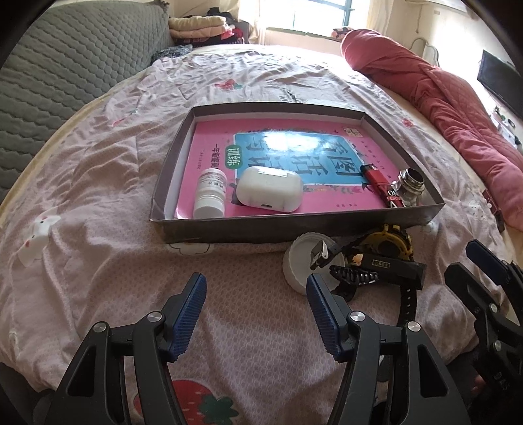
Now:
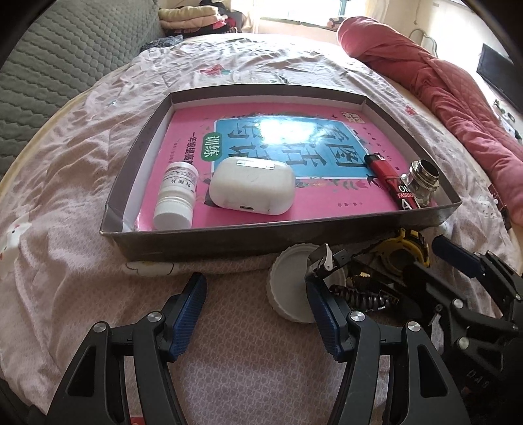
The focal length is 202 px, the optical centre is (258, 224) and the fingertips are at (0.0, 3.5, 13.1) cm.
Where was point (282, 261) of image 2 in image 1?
[294, 244]
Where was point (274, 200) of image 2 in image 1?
[287, 200]
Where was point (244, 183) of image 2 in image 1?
[264, 187]
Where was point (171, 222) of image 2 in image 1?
[210, 213]
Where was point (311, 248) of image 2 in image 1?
[318, 237]
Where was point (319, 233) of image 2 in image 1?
[322, 224]
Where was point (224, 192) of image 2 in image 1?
[249, 193]
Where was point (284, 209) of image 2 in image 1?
[295, 207]
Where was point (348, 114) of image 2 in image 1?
[349, 129]
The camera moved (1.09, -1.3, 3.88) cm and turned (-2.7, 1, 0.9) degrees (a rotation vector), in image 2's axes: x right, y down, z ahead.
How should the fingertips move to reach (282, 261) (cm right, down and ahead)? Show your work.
Same point in image 1: (294, 244)
Lens distortion: small
With the camera's turn undone = (294, 244) rotated by (2.7, -1, -0.9) degrees = (290, 234)
Shift in y = 234 - 261 = -27 px
Pixels from centre = 234 - 224 = 10 px
Depth = (focal length * move down - pixels from centre * move ahead) / shift = (202 * (-1.3) - 10 * 3.88) / (-27) = (-262.6 - 38.8) / (-27) = -301.4 / (-27) = 11.2 cm
Right of the camera = (x - centre x) * depth / focal length = (282 - 258) * 11.2 / 202 = 1.3 cm
Down from the camera = (y - centre y) * depth / focal length = (261 - 224) * 11.2 / 202 = 2.1 cm
Offset = (right, down, depth) - fingertips = (1.3, 2.1, 11.2) - (0.0, 3.5, 13.1) = (1.3, -1.4, -1.9) cm
Is that point where the fingertips would close? no
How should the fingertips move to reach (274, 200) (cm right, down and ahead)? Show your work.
Same point in image 1: (287, 200)
Lens distortion: small
With the camera's turn undone = (287, 200) rotated by (2.7, -1, -0.9) degrees = (283, 190)
Shift in y = 190 - 200 = -10 px
Pixels from centre = 190 - 224 = -34 px
Depth = (focal length * move down - pixels from centre * move ahead) / shift = (202 * (-1.3) - (-34) * 3.88) / (-10) = (-262.6 - (-131.92)) / (-10) = -130.68 / (-10) = 13.1 cm
Right of the camera = (x - centre x) * depth / focal length = (274 - 258) * 13.1 / 202 = 1.0 cm
Down from the camera = (y - centre y) * depth / focal length = (200 - 224) * 13.1 / 202 = -1.6 cm
Offset = (right, down, depth) - fingertips = (1.0, -1.6, 13.1) - (0.0, 3.5, 13.1) = (1.0, -5.1, 0.0) cm
Is that point where the fingertips would close? no
